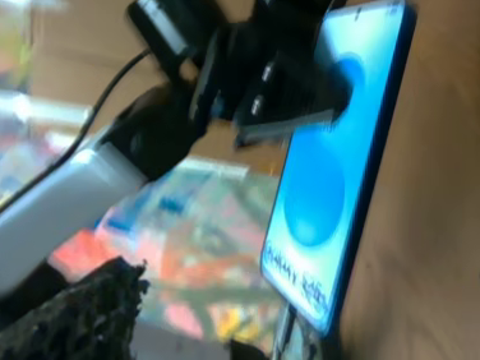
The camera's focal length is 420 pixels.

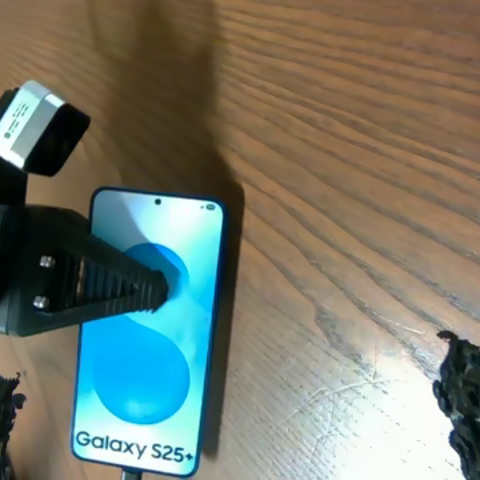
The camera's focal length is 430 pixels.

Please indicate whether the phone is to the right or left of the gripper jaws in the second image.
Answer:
left
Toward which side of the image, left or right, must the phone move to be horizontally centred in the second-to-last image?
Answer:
left
